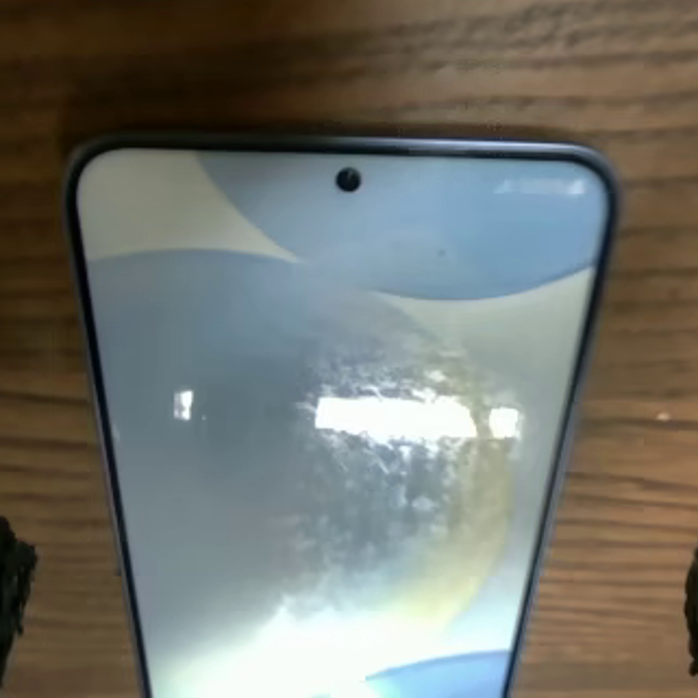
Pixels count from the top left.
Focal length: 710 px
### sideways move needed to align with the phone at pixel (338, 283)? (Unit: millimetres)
3 millimeters left

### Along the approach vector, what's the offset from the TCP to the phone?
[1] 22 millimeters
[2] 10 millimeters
1

